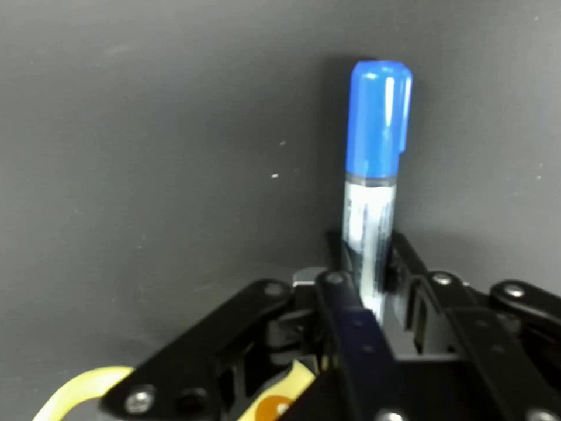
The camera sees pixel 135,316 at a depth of 199 mm.
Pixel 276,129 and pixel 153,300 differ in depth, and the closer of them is pixel 276,129.
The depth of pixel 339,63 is 148 mm.
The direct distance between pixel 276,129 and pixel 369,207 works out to 45 mm.
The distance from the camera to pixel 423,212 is 169 mm.
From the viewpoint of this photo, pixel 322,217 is 173 mm away.
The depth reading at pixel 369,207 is 150 mm.
